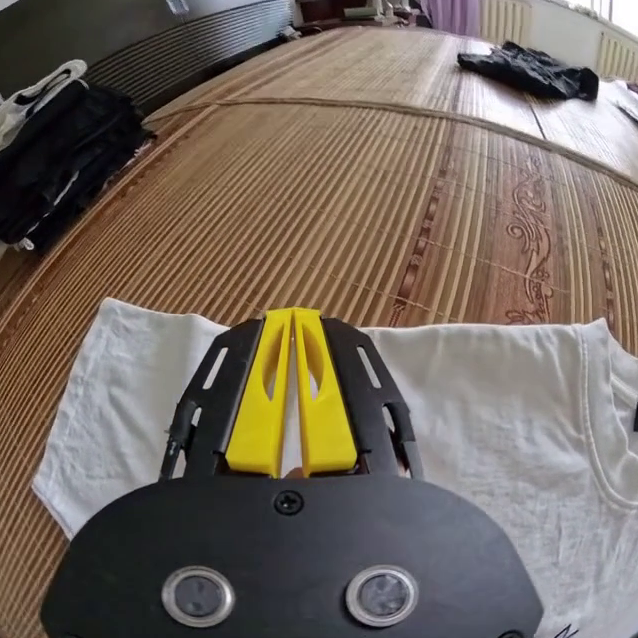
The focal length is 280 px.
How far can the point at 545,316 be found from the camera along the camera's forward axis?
0.242 meters

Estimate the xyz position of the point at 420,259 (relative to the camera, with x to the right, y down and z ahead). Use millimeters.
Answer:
(112, -63, 294)

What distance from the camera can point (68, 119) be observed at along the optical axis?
0.319 meters

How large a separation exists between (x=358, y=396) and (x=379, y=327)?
0.189 metres

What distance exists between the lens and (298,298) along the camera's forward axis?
297mm

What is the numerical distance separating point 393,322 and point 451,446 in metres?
0.124

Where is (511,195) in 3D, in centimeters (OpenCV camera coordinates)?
(27.4, -16.0, 31.9)

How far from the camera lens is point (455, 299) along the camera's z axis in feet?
0.880

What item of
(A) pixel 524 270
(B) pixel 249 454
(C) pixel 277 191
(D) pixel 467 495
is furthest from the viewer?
(C) pixel 277 191

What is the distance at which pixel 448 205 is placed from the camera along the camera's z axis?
0.325 meters

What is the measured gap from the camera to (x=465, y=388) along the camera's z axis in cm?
22.8

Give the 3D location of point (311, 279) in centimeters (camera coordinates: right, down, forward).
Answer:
(-0.8, -4.3, 30.4)

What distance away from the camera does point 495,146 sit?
373 millimetres

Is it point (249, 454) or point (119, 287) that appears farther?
point (119, 287)

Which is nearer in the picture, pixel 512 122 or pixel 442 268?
pixel 442 268

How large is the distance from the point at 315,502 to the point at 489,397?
0.753ft

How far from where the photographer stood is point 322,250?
31.9 cm

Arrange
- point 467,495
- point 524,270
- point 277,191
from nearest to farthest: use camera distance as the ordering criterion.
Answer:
point 467,495
point 524,270
point 277,191

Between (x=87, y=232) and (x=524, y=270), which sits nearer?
(x=524, y=270)

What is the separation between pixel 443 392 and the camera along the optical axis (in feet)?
0.758

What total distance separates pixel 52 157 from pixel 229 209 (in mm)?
405

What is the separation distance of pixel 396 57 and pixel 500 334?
0.964m

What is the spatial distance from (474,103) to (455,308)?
1.741 feet
